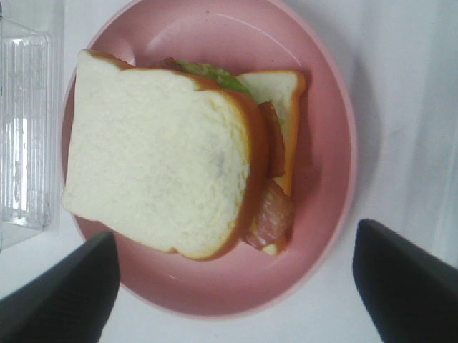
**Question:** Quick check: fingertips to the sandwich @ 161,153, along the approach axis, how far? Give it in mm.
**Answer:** 84 millimetres more.

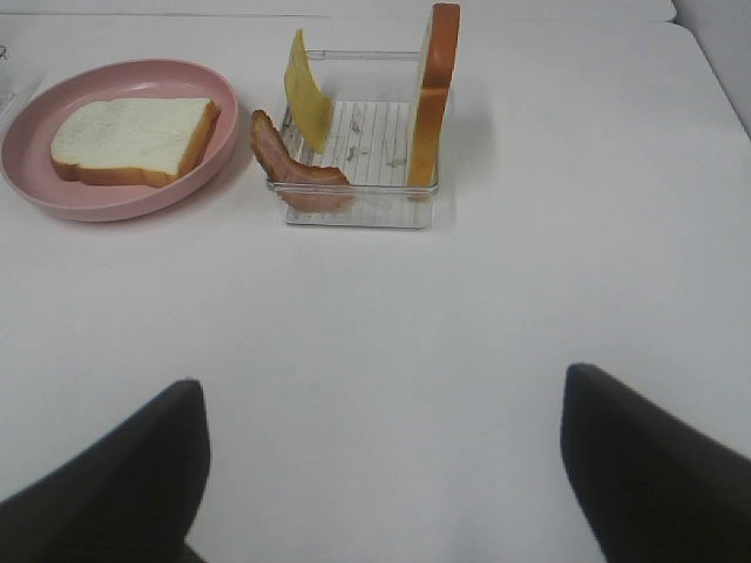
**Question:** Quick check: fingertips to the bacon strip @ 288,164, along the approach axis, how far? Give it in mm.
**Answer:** 348 millimetres more.

